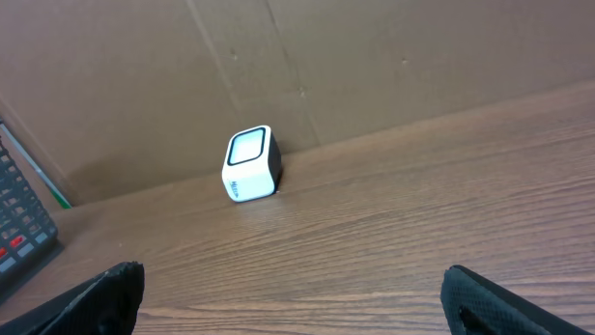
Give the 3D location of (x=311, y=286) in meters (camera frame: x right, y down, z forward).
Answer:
(0.015, 0.126, 0.334)

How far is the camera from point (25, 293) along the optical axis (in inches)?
21.60

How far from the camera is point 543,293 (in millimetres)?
243

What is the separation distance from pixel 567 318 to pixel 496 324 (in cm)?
22.4

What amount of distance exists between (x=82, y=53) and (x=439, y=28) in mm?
714

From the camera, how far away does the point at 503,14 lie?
47.4 centimetres

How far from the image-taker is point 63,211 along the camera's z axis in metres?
0.91

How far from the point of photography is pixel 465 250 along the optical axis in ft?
0.99

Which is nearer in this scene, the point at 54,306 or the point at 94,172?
the point at 54,306

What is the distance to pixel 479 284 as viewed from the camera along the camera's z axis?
0.257 feet

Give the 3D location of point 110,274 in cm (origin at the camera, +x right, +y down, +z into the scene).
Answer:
(-4.9, 2.8, 8.1)

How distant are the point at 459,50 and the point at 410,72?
80 millimetres

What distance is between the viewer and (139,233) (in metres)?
0.60

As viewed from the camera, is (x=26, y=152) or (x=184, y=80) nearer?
(x=184, y=80)

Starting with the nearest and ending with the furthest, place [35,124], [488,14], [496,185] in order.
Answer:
[496,185] → [488,14] → [35,124]

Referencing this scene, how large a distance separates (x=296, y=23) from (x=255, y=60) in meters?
0.10

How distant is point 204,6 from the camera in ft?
1.84

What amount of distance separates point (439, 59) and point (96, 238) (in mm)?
752

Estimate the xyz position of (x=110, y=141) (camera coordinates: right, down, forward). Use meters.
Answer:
(-0.471, -0.066, 0.780)

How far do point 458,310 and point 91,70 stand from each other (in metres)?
0.82

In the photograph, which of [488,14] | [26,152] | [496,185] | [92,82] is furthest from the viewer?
[26,152]

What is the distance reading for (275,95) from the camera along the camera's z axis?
24.41 inches

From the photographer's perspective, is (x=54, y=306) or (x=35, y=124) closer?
(x=54, y=306)
